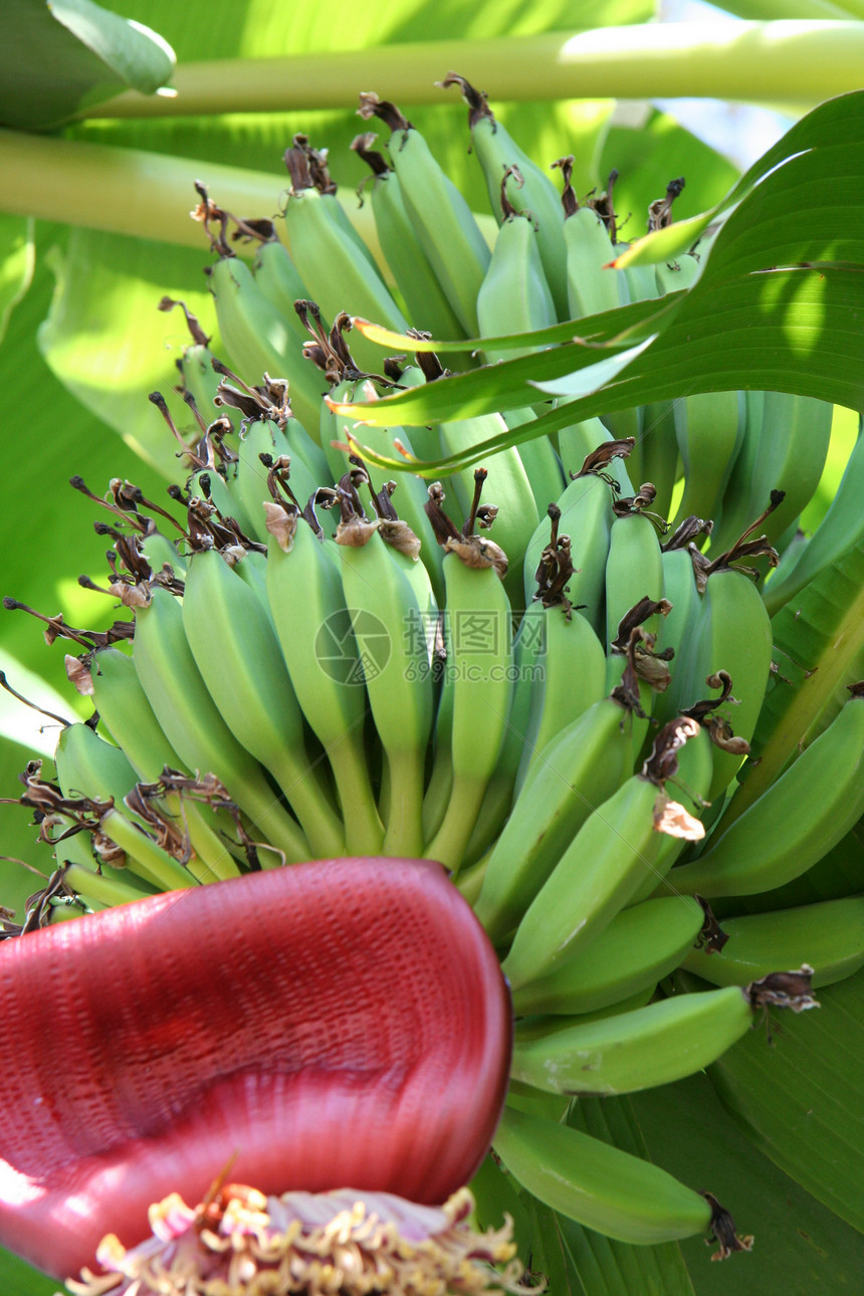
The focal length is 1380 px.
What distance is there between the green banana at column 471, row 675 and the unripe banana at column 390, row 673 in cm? About 2.7 cm.
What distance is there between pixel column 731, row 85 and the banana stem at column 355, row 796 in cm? About 40.9 cm.
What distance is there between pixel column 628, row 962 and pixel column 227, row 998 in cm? About 12.2 cm.
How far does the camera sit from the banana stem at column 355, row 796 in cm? Approximately 46.8 cm.
